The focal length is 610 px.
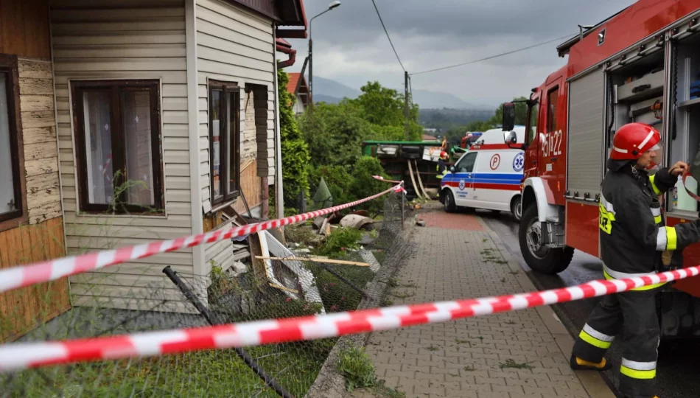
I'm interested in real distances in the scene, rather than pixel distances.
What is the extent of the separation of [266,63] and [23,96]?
4043 millimetres

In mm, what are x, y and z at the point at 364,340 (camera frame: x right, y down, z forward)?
(132, 1299, 5578)

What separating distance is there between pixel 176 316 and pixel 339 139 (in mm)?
16685

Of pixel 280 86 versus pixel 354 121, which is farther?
pixel 354 121

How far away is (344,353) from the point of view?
4.92m

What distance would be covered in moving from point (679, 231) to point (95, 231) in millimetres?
5624

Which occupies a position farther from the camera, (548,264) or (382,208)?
(382,208)

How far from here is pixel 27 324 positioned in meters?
3.79

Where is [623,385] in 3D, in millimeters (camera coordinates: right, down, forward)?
(1959, 1337, 4336)

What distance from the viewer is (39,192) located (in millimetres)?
6176

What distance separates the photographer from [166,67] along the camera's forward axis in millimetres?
6523

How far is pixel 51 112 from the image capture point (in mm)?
6434

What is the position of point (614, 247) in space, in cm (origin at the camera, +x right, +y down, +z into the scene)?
(197, 36, 451)

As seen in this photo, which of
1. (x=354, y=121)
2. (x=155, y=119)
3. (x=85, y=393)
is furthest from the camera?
(x=354, y=121)

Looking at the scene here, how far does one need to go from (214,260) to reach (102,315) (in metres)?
3.00

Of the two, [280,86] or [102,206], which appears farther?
[280,86]

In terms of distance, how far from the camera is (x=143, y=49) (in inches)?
257

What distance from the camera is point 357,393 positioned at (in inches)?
177

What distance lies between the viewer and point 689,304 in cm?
480

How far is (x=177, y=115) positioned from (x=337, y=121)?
16621 millimetres

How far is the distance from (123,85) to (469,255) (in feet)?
21.3

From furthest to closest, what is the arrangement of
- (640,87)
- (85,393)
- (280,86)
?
(280,86) → (640,87) → (85,393)

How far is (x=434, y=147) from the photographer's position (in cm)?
2211
